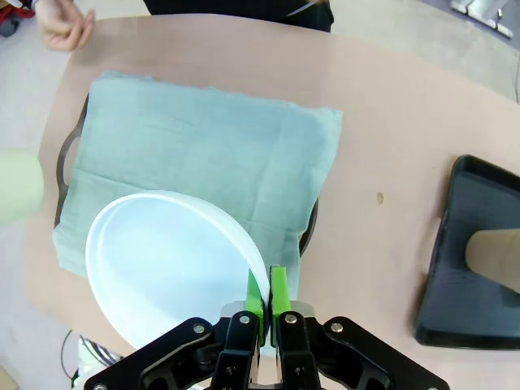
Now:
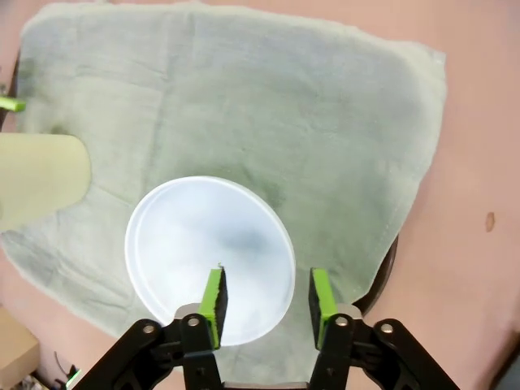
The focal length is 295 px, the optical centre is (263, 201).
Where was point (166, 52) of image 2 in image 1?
[194, 114]
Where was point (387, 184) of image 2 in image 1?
[310, 177]
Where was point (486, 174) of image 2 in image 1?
[371, 172]
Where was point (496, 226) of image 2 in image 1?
[385, 200]
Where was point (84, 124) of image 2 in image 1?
[137, 152]
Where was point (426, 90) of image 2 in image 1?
[328, 130]
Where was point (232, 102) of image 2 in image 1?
[231, 142]
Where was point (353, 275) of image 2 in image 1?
[298, 226]
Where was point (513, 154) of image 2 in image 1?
[389, 160]
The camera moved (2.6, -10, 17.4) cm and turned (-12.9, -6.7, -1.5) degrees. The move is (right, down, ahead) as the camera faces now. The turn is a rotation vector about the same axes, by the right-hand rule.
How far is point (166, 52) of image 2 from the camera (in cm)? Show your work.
Match in image 1: (194, 114)
Lens distortion: too large to triangulate
Depth ≈ 20.0 cm
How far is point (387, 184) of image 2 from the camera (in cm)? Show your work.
Match in image 1: (310, 177)
Lens distortion: too large to triangulate
Depth ≈ 17.6 cm
